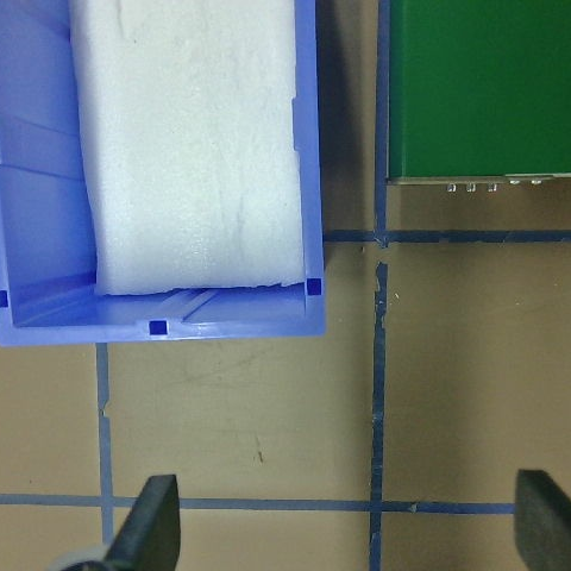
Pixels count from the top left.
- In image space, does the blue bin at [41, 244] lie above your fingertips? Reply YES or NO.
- YES.
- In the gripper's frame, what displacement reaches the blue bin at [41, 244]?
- In gripper coordinates, the offset from the fingertips to the blue bin at [41, 244] is 186 mm left, 62 mm up and 213 mm forward.
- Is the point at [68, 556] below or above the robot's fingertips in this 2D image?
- In the 2D image, the point at [68, 556] is below the robot's fingertips.
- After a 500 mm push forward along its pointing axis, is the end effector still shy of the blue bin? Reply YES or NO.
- NO
